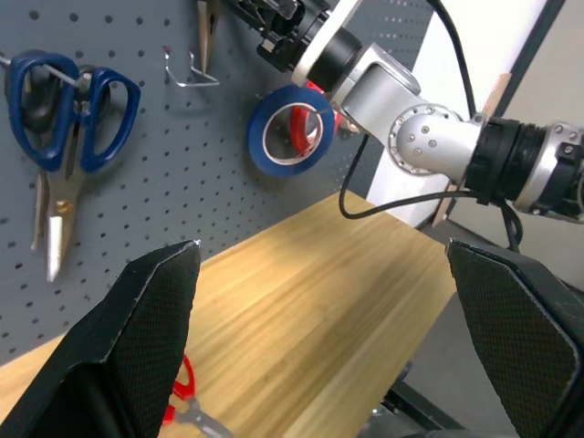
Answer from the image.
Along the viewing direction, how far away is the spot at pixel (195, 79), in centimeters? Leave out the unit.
33.4
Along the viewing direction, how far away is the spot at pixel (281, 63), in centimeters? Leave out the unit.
29.3
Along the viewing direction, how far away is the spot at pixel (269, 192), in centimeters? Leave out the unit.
53.7
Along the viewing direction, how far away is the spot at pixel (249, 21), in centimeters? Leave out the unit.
28.0
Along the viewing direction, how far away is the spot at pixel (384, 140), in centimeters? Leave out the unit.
28.7
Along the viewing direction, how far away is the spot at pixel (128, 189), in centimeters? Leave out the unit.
34.3
